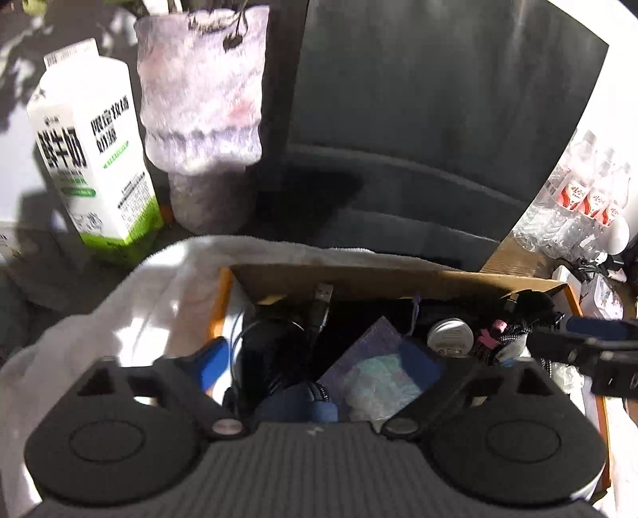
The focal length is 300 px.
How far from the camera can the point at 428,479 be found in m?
0.04

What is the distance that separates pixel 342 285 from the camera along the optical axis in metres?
0.21

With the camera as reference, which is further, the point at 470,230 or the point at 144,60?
the point at 470,230

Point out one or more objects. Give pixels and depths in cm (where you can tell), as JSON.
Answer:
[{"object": "white towel", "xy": [120, 311], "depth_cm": 16.7}, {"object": "dark monitor", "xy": [439, 100], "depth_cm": 19.4}, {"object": "open cardboard box", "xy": [399, 279], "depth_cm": 21.5}, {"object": "round tin", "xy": [451, 337], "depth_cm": 21.6}, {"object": "clear bag", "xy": [379, 387]}, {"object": "purple pouch", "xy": [371, 351]}]

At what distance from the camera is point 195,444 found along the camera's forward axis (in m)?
0.05

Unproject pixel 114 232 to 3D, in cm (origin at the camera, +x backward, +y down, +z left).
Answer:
(-23.3, -3.2, 19.2)

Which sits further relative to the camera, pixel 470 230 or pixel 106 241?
pixel 470 230

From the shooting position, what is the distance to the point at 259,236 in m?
0.32

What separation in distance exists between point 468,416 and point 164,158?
0.27 metres

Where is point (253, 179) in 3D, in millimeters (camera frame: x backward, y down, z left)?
(-285, -88, 64)

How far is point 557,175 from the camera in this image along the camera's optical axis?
307mm

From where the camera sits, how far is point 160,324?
18.3 centimetres

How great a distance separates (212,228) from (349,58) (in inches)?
8.71

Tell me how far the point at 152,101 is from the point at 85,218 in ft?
0.42

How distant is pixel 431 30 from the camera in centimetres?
15.4

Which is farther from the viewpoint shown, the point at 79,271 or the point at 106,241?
the point at 79,271

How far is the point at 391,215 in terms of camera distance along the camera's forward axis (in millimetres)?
285

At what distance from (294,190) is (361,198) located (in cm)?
6.2
